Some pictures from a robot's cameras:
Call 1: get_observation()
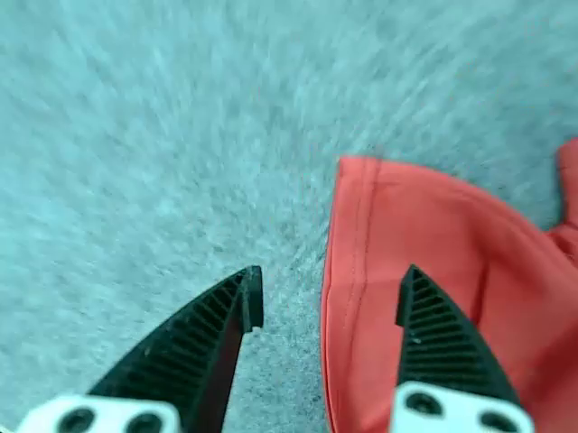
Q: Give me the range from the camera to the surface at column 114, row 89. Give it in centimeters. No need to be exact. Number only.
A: 18
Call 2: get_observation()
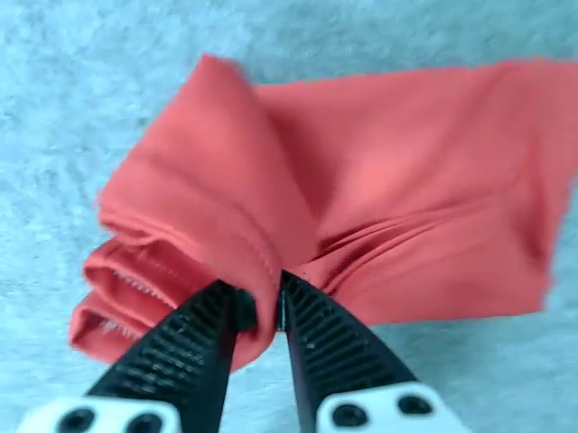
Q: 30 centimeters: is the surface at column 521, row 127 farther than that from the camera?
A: No.
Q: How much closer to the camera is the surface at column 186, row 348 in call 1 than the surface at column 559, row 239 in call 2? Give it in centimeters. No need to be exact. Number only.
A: 14
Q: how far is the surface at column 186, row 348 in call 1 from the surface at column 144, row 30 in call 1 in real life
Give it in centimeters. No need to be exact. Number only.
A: 14
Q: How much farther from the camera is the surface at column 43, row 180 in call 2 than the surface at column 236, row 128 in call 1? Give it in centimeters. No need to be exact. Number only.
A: 5
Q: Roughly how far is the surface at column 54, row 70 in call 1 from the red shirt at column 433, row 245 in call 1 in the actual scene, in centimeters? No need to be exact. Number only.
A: 18
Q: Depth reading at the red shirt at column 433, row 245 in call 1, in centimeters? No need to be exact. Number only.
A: 18
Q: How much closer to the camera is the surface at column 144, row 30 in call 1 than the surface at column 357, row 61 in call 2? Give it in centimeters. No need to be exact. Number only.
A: 3
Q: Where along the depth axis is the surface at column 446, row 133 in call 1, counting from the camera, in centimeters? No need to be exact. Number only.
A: 18
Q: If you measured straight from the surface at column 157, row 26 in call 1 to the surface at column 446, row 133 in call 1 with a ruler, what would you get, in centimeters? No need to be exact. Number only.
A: 13
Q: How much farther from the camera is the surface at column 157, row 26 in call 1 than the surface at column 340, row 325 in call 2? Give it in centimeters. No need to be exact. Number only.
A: 8
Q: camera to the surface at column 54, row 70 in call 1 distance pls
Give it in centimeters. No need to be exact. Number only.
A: 18
